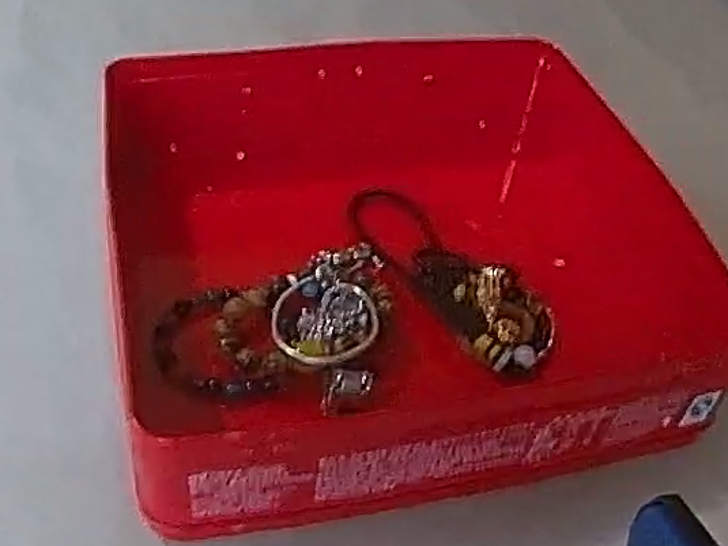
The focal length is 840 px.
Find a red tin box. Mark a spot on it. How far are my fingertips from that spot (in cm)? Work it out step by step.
Where the fingertips would meet: at (289, 482), depth ≈ 13.1 cm
Red tin box: at (234, 158), depth ≈ 44.9 cm
Forward = object depth - fingertip depth = 44.9 - 13.1 = 31.8 cm
Right of the fingertips ≈ -3.0 cm
Down from the fingertips ≈ -9.2 cm
Straight-line distance = sqrt(forward^2 + right^2 + down^2) = sqrt(31.8^2 + (-3.0)^2 + (-9.2)^2) = 33.2 cm
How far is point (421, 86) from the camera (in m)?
0.450
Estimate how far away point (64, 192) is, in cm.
42.4
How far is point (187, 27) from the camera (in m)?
0.557
